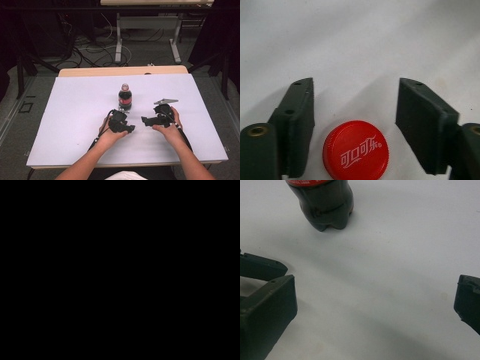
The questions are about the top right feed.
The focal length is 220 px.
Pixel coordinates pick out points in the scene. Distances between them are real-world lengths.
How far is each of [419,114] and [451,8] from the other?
0.386 feet

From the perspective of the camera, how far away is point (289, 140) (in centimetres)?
6.7

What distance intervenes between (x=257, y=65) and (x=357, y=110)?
59 millimetres

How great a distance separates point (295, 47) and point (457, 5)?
12.7 cm

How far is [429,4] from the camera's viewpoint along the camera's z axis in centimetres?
16.2

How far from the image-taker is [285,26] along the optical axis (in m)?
0.12

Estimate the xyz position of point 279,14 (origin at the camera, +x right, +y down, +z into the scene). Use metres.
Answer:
(-0.047, -0.044, 0.124)

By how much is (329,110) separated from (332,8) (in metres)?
0.07

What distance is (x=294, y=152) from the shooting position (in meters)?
0.07

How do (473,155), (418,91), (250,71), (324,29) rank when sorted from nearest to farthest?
(473,155) → (418,91) → (250,71) → (324,29)

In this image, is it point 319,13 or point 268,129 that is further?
point 319,13

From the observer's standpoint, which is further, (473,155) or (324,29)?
(324,29)

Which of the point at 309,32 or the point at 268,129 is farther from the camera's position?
the point at 309,32

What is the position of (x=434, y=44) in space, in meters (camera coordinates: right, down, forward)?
(0.050, -0.031, 0.152)

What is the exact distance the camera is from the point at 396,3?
0.15 metres

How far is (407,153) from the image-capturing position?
0.12 metres

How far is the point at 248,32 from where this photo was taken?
11.5 centimetres

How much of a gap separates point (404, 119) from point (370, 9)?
83 mm

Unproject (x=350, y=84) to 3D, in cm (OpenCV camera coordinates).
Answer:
(-0.6, -0.3, 12.4)

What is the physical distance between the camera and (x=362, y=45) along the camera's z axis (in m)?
0.13

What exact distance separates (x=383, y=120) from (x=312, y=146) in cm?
4.2

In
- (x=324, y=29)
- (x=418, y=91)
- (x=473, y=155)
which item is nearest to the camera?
(x=473, y=155)

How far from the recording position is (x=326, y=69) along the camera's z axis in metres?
0.12
